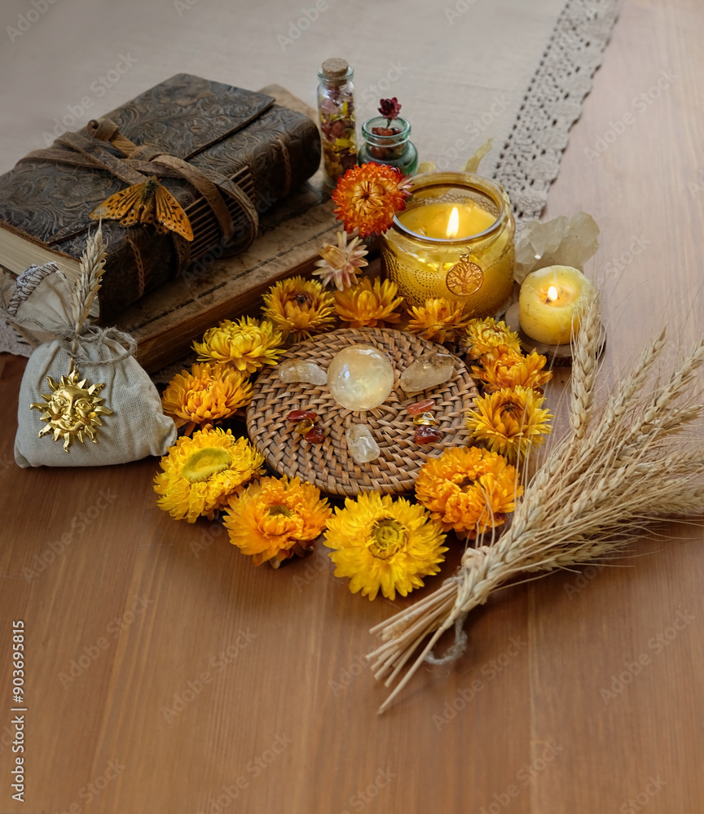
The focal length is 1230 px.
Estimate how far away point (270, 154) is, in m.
0.73
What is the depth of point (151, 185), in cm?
67.8
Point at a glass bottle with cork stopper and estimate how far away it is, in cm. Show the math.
Location: (337, 118)
Opposite edges: (336, 58), (336, 183)
Span in pixels = 183 − 58 = 125 px
Physical span ≈ 7.7 cm
Depth = focal length × physical span / span in pixels = 1230 × 7.7 / 125 = 75.8 cm
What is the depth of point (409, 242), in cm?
68.4
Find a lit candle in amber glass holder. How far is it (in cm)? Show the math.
Location: (453, 242)
Opposite edges: (443, 172), (468, 314)
Span in pixels = √((468 − 443)² + (314 − 172)²) = 144 px
Physical span ≈ 8.1 cm
Depth = focal length × physical span / span in pixels = 1230 × 8.1 / 144 = 69.2 cm
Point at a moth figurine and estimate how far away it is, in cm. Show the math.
Location: (146, 208)
Opposite edges: (99, 203), (187, 216)
Span in pixels = √((187 − 99)² + (216 − 203)²) = 89 px
Physical span ≈ 5.0 cm
Depth = focal length × physical span / span in pixels = 1230 × 5.0 / 89 = 69.1 cm
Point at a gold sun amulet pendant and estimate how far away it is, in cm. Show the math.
Location: (72, 409)
Opposite edges: (69, 452), (72, 361)
Span in pixels = √((72 − 69)² + (452 − 361)²) = 91 px
Physical span ≈ 4.8 cm
Depth = focal length × physical span / span in pixels = 1230 × 4.8 / 91 = 64.9 cm
